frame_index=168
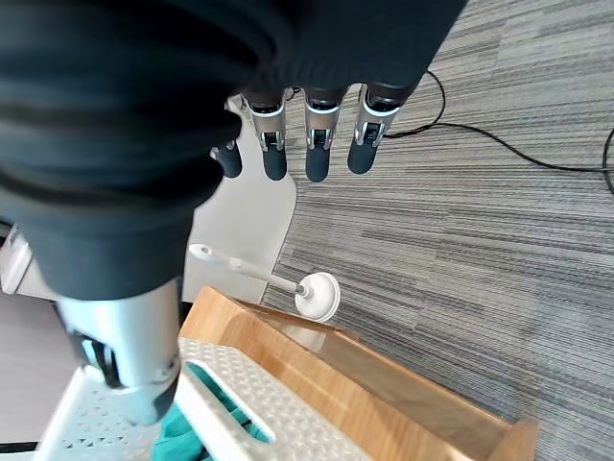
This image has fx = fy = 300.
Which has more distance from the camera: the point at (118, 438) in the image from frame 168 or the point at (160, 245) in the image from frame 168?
point at (118, 438) in the image from frame 168
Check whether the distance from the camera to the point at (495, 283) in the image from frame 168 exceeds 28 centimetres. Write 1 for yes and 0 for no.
1
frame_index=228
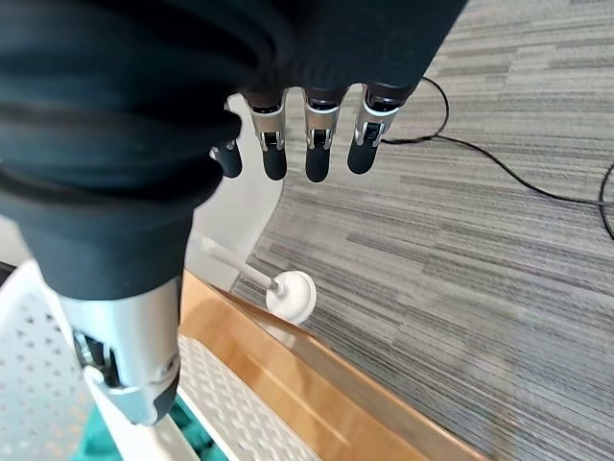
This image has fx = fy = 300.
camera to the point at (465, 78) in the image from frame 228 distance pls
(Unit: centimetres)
78.2
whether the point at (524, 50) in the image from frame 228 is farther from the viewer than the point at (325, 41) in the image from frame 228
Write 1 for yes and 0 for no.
1
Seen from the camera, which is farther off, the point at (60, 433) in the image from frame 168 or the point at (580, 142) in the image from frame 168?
point at (580, 142) in the image from frame 168
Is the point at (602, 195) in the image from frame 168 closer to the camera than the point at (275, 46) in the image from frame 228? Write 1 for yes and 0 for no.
0
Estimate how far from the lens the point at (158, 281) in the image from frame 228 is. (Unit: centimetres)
6.5
